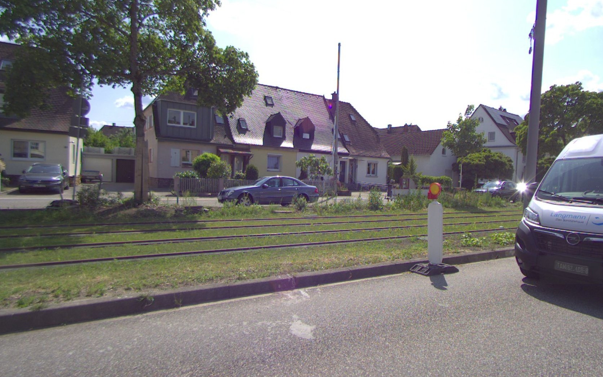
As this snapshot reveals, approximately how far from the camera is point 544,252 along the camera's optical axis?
17.9 ft

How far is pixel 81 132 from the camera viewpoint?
1220cm

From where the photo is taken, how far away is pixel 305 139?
3314 cm

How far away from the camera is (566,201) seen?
548 cm

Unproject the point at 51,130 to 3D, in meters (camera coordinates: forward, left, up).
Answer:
(22.92, 15.73, 3.50)

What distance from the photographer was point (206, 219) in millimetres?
11710

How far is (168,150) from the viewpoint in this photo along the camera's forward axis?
26.5 metres

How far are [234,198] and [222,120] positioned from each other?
1695cm

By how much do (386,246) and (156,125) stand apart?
917 inches

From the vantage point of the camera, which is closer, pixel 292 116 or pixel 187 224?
pixel 187 224

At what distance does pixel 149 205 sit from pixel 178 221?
300cm

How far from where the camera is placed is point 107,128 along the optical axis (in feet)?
253

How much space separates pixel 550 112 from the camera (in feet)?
102

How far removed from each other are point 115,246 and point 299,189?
10152 millimetres

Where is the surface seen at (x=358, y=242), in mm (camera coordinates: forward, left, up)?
(8358, -1357, -1233)

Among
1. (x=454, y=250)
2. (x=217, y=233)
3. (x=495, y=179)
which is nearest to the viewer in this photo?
(x=454, y=250)

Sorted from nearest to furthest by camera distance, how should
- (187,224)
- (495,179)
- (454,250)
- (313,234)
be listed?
1. (454,250)
2. (313,234)
3. (187,224)
4. (495,179)

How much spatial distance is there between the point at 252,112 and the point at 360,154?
1170 centimetres

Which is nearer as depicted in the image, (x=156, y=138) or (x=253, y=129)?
(x=156, y=138)

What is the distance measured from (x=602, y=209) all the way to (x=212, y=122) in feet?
89.8

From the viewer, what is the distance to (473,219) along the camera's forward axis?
13930mm

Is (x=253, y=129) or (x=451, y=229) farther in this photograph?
(x=253, y=129)

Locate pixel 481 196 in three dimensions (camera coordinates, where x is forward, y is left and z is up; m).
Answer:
(22.93, -11.88, -0.53)
